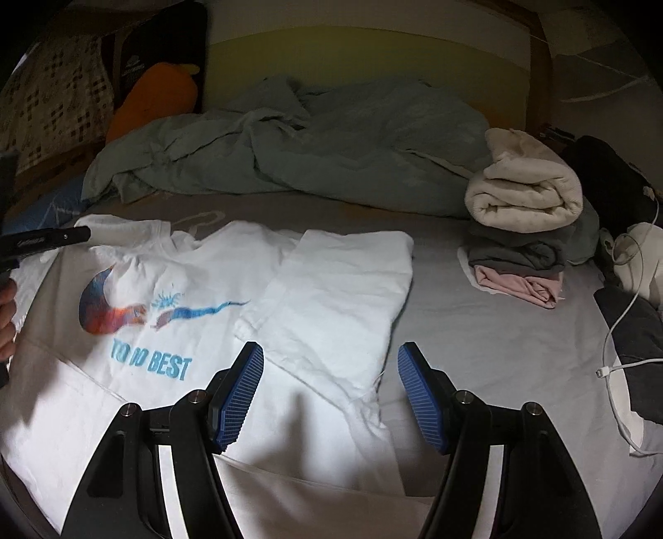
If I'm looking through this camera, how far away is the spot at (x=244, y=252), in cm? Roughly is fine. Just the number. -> 29
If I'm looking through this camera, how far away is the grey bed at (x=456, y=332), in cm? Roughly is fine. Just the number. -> 21
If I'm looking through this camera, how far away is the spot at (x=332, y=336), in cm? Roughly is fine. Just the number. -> 20
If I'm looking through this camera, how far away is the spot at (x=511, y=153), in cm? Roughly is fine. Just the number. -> 20
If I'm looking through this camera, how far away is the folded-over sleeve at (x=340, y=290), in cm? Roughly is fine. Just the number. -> 24
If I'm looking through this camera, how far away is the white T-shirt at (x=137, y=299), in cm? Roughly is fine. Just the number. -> 23
